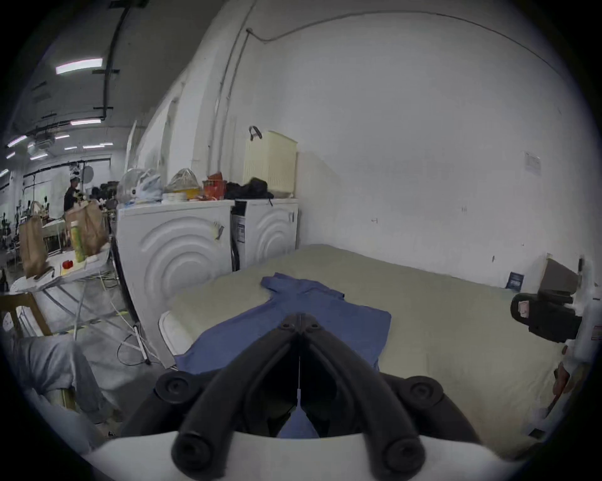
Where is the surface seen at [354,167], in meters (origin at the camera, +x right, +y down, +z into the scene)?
(0.341, -0.477, 1.047)

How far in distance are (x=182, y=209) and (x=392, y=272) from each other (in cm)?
102.9

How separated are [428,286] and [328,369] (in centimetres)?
93.5

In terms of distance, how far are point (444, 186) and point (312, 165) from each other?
2.906ft

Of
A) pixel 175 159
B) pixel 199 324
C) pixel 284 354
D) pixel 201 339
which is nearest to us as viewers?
pixel 284 354

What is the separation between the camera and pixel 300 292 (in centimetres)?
61.1

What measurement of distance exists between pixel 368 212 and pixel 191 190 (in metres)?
1.013

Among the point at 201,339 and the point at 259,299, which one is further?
the point at 259,299

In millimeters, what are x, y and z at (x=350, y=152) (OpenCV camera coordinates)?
(319, -581, 1040)

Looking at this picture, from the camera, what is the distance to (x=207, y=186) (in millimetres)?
689

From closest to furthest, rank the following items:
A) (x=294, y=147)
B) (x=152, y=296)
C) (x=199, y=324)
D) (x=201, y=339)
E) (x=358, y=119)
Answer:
(x=201, y=339), (x=199, y=324), (x=152, y=296), (x=358, y=119), (x=294, y=147)

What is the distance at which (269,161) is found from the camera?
1.019m

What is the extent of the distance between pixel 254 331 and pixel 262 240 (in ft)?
1.937

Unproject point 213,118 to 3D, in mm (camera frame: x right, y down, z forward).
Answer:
(-907, -1273, 1397)

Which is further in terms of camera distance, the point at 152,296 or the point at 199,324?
the point at 152,296

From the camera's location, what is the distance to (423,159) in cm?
80.2

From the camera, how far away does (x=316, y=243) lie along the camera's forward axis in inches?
51.13

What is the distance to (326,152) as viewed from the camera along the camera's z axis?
1.131 metres

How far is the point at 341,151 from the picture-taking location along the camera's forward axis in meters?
1.070

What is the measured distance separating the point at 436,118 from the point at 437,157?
26.5 centimetres

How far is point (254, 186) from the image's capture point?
89.5 centimetres

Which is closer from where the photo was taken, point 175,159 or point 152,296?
point 152,296

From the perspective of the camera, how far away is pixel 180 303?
49.5 centimetres
